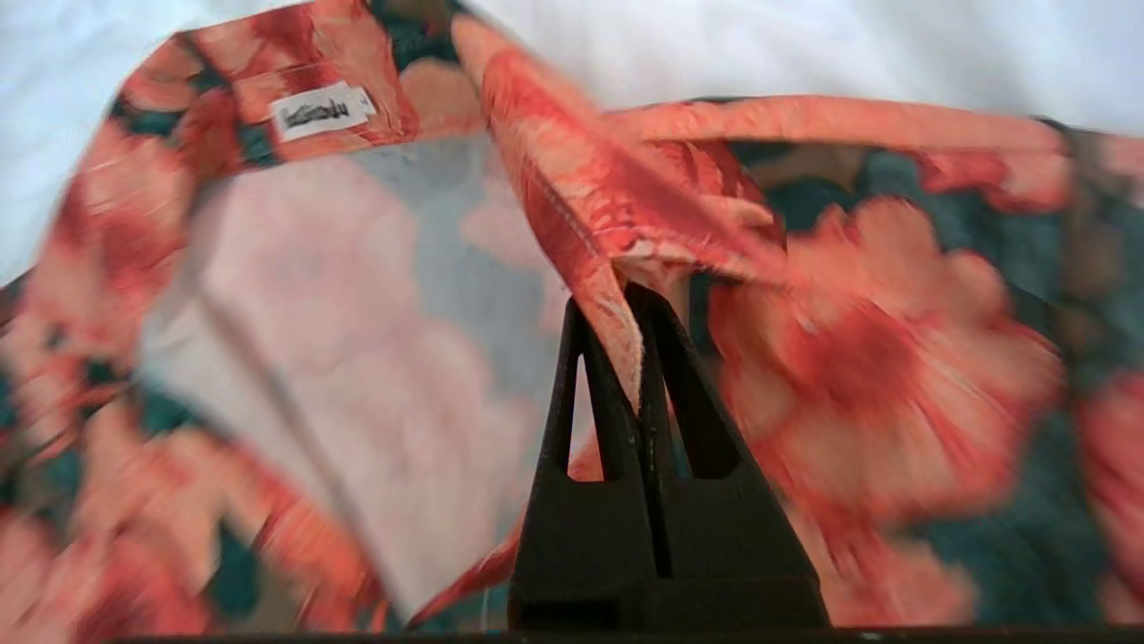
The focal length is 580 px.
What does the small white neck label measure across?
That'd be about 0.017 meters.

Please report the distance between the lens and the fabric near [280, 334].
It's 0.230 meters away.

